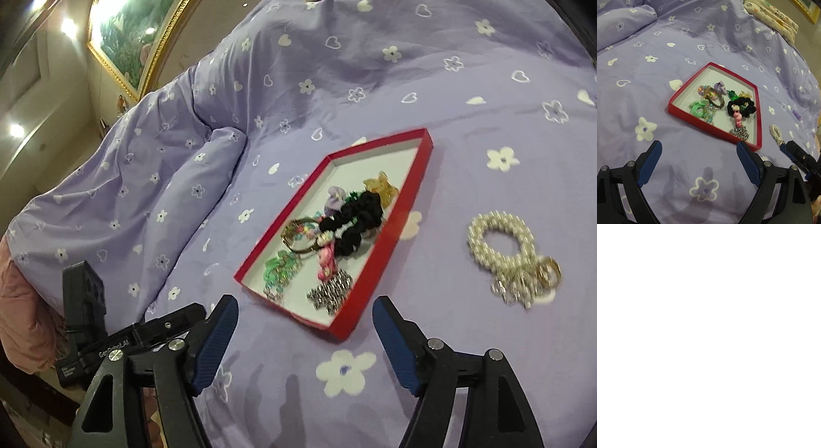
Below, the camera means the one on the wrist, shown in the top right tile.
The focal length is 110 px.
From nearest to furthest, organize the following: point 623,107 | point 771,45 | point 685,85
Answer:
point 623,107 < point 685,85 < point 771,45

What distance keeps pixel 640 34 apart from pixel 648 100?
0.458m

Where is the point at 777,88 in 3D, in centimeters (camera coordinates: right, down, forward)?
(42.5, -14.7, 55.1)

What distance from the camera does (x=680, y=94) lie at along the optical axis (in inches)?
9.26

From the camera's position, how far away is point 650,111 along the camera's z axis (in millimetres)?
180

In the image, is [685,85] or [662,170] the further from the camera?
[685,85]

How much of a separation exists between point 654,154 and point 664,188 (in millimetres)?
74

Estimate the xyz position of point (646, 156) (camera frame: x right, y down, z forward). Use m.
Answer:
(-0.052, 0.038, 0.073)

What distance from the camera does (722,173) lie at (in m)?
0.146

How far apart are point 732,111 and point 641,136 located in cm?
20.8

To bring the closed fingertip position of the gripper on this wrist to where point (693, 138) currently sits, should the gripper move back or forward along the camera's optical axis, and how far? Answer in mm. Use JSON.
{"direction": "forward", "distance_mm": 54}

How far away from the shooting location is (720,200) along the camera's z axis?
0.391 feet

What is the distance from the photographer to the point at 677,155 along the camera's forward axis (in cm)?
15.0

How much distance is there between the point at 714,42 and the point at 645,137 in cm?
53.0

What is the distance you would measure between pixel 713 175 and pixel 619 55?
0.439m

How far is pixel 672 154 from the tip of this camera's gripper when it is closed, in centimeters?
5.7

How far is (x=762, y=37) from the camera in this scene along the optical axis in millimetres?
471

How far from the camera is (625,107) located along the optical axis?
0.159 meters

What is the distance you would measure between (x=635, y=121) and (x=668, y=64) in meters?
0.226

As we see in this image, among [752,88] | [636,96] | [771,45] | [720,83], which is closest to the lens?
[636,96]

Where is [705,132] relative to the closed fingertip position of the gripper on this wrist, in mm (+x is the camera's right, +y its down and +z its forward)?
(6, 2, 74)

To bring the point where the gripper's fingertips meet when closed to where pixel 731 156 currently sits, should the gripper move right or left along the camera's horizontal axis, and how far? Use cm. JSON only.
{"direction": "right", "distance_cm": 5.3}

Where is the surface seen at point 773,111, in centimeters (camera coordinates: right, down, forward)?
(27.6, -0.4, 39.1)

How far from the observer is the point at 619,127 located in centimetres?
14.0

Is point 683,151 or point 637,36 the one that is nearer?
point 683,151

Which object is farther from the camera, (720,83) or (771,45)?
(771,45)

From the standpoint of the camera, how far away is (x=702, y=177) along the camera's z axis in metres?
0.131
